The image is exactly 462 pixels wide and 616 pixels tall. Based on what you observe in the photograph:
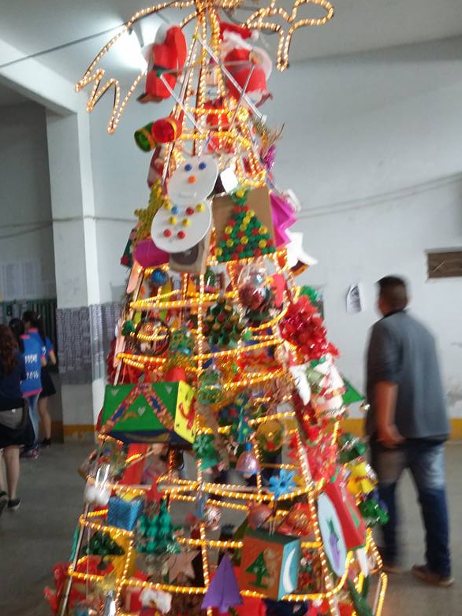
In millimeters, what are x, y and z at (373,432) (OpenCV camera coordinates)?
(675, 589, 3119)

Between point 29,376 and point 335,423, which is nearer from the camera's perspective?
point 335,423

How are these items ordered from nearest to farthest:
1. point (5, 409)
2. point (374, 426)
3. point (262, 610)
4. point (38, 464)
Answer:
point (262, 610), point (374, 426), point (5, 409), point (38, 464)

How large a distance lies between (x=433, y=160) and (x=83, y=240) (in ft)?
11.6

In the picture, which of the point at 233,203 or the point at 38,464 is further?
the point at 38,464

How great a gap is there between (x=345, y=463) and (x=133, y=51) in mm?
4534

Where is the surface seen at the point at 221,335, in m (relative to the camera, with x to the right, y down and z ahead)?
(-0.03, 0.10, 2.45)

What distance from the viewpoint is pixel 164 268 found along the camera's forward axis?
2695 mm

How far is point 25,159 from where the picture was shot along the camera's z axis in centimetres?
735

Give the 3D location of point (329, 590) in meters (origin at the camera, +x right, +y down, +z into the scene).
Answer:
(0.34, 0.96, 2.22)

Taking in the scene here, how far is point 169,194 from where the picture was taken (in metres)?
2.42

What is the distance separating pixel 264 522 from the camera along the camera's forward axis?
2.39 meters

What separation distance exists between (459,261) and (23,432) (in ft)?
13.6

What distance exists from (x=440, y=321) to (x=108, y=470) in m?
4.50

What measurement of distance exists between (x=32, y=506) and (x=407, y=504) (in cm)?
267

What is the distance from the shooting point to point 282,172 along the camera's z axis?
6603 millimetres

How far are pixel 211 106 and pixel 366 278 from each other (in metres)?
3.94

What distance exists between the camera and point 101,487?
2432 millimetres

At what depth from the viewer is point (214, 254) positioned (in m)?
2.53

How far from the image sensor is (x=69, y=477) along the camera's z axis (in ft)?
18.3

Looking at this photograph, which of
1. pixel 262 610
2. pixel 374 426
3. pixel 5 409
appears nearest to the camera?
pixel 262 610

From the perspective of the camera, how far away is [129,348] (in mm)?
2666

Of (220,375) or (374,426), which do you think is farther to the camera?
(374,426)
